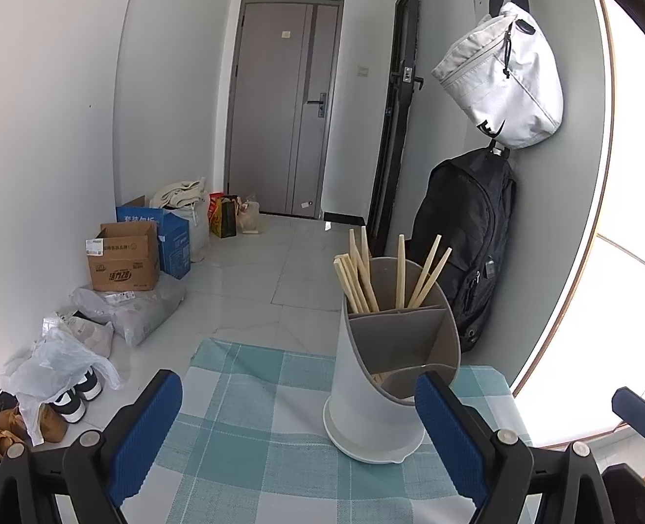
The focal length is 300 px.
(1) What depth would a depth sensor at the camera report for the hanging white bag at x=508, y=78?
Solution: Approximately 32.0 centimetres.
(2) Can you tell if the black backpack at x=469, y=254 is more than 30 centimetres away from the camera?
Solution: Yes.
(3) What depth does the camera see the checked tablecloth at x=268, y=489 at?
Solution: Approximately 20.9 centimetres.
